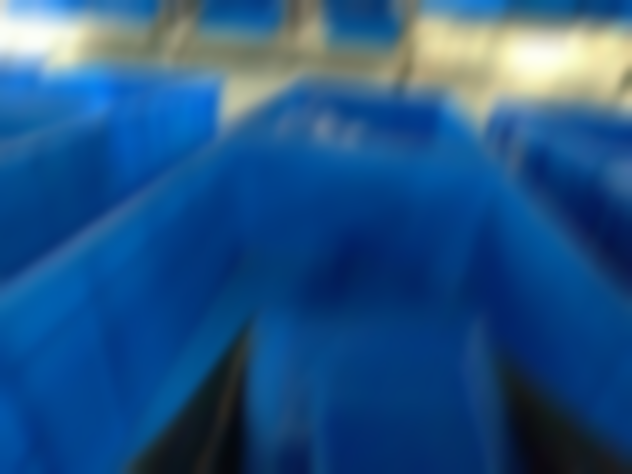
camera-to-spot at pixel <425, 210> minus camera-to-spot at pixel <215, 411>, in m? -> About 0.401 m.
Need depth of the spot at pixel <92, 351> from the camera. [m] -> About 0.240 m.
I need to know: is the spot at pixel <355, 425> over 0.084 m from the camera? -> No.
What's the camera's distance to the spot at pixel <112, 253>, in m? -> About 0.250 m.
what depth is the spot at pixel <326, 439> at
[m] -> About 0.063 m.
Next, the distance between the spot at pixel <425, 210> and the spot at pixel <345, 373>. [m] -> About 0.419 m.
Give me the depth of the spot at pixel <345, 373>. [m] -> About 0.068 m.
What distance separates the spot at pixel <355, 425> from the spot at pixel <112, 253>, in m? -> About 0.234 m.
